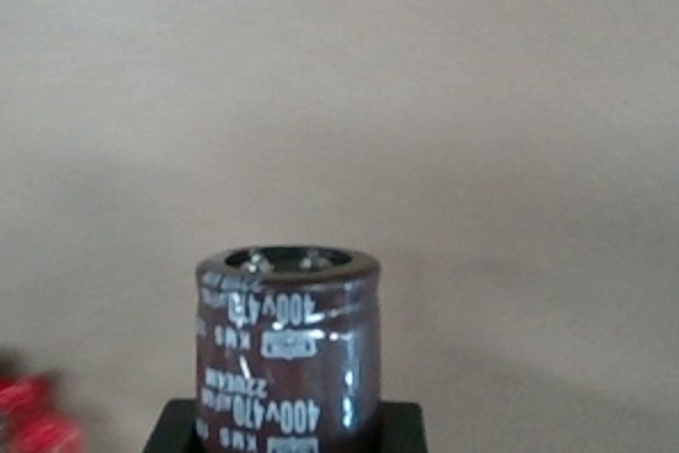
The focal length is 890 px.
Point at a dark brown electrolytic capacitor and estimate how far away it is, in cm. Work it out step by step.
Position in the image: (284, 314)
Endpoints: (197, 377), (378, 377)
Apparent size = 378 − 197 = 181 px
Actual size ≈ 2.8 cm
Depth = focal length × actual size ÷ apparent size = 890 × 2.8 ÷ 181 = 13.8 cm
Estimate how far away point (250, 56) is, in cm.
22.4
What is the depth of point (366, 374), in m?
0.136
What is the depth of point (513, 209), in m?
0.224
